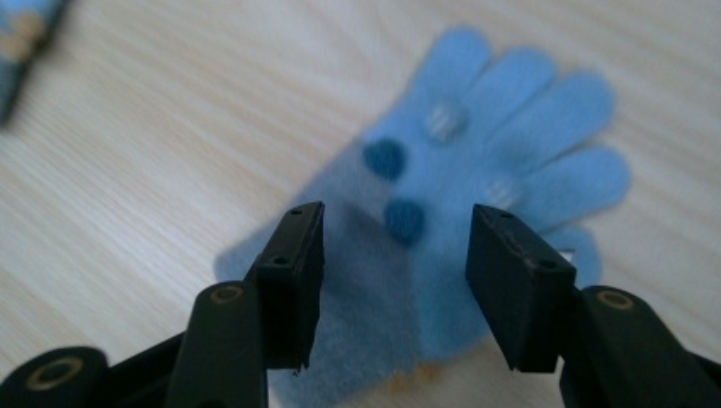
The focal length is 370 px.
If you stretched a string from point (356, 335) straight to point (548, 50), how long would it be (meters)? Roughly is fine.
0.11m
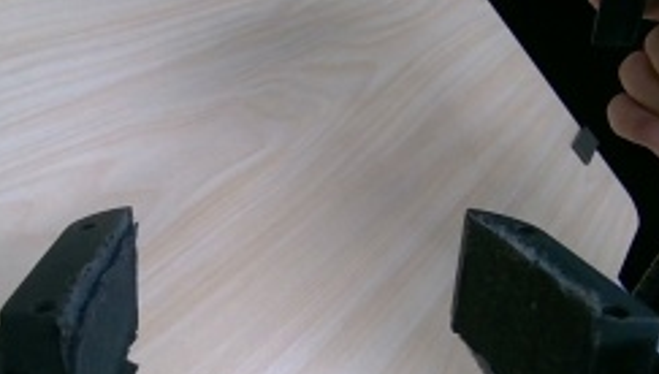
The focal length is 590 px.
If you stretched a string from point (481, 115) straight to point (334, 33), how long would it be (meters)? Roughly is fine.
0.14m
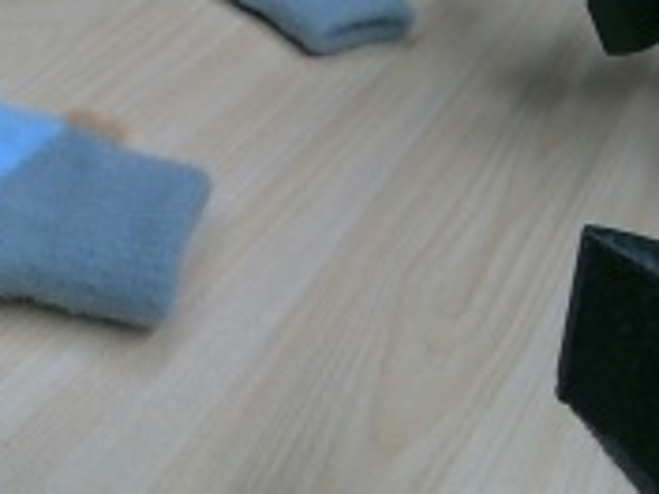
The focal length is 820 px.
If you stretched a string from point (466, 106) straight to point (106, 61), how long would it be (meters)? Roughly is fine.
0.13m
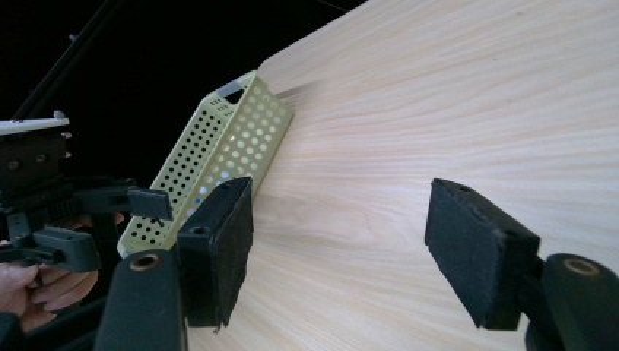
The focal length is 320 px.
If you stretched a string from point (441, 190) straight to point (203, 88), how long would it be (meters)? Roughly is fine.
1.13m
